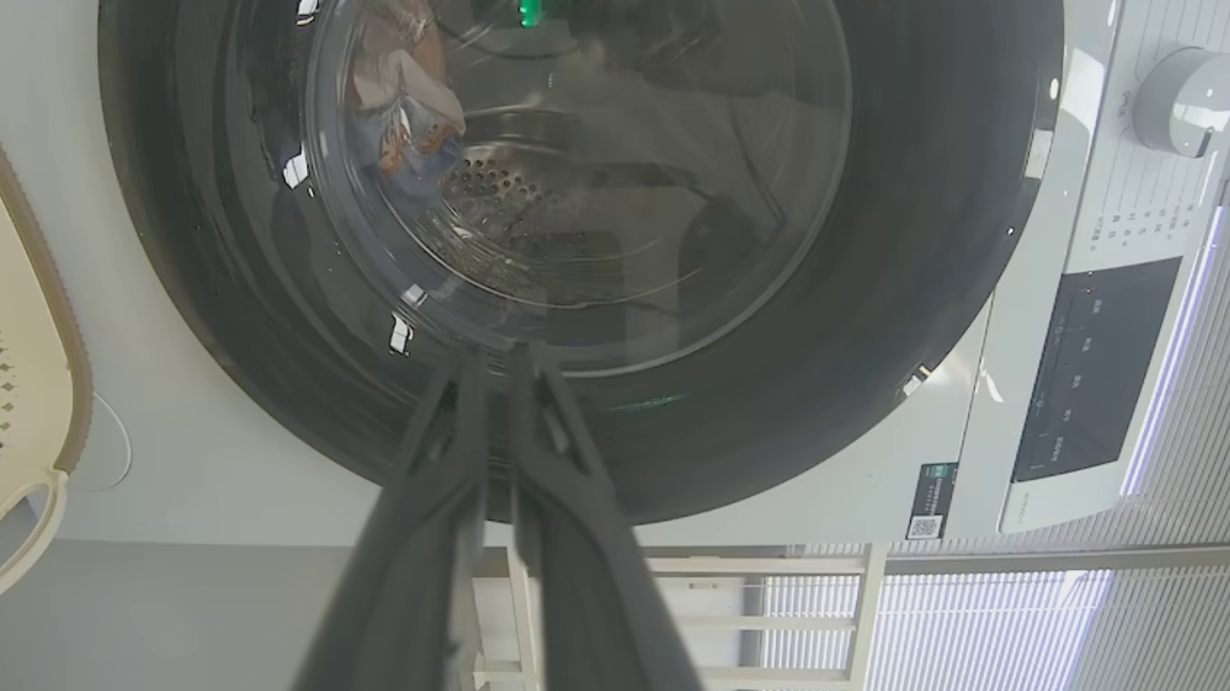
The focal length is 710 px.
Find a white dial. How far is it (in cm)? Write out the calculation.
Pixel: (1188, 104)
Edges: (1171, 152), (1206, 49)
Apparent span = √((1206 − 1171)² + (152 − 49)²) = 109 px
Actual span ≈ 6.4 cm
Distance = focal length × actual span / apparent span = 710 × 6.4 / 109 = 41.7 cm
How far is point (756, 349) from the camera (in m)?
0.451
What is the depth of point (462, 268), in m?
0.493
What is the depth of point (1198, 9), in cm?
41.1
